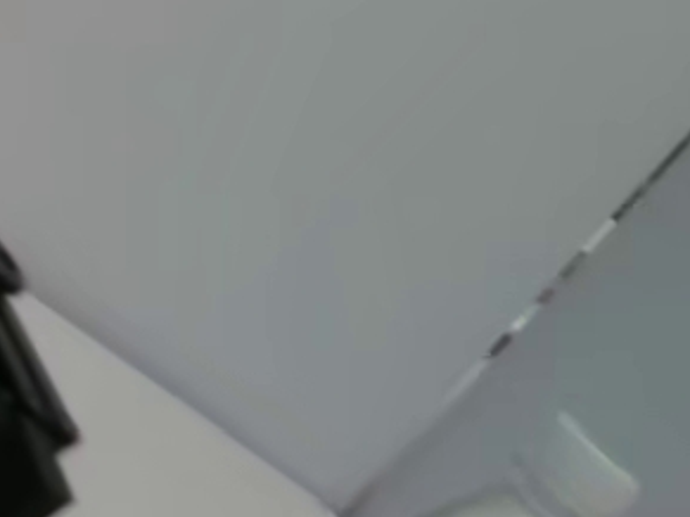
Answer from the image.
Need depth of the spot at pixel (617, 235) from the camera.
Approx. 88.9 cm
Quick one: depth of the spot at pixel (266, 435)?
Approx. 90.0 cm
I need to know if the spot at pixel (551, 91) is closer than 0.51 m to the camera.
No
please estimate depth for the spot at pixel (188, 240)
Approx. 84.6 cm
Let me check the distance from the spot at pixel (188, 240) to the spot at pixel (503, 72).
Approx. 21.0 cm
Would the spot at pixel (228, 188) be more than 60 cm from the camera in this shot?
Yes
